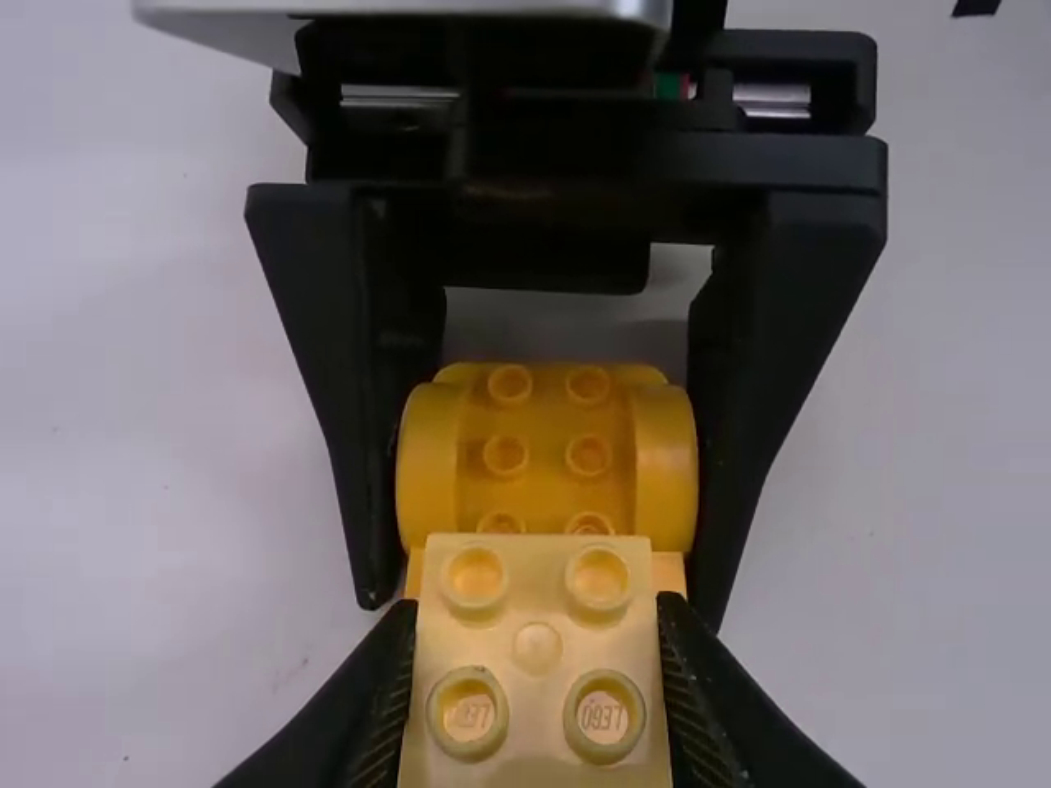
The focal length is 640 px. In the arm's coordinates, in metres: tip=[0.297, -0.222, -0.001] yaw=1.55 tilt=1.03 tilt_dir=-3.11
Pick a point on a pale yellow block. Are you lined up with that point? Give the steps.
Pale yellow block: at (537, 650)
Spot straight below the gripper: (542, 632)
Gap right in the picture: about 0.000 m
Gap up in the picture: about -0.004 m
Picture right, in the arm's axes = (cos(yaw), sin(yaw)) = (cos(1.55), sin(1.55)) = (0.021, 1.000)
Picture up, in the arm's axes = (-sin(yaw), cos(yaw)) = (-1.000, 0.021)
Move = gap right * picture right + gap up * picture up = 0.000 * (0.021, 1.000) + (-0.004) * (-1.000, 0.021) = (0.004, 0.000) m
Goal = tip + move = (0.297, -0.222) + (0.004, 0.000) = (0.301, -0.222) m
Length of the move = sqrt(0.004^2 + 0.000^2) = 0.004 m
Lined up (within 0.02 m)? 0.004 < 0.02, so yes
